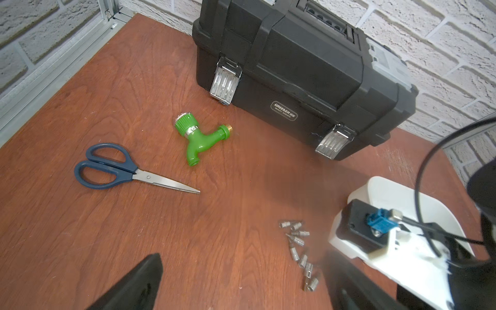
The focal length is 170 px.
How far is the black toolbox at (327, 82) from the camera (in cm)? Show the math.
Real size: about 38.8 cm
Opposite edges: (199, 17), (402, 121)
Size in pixels = sqrt((402 - 199)^2 + (121 - 17)^2) = 228 px
Distance = focal length * real size / size in pixels = 170 * 38.8 / 228 = 28.9 cm
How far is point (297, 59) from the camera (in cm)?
28.7
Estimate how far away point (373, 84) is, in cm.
28.5
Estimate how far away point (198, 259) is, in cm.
24.3
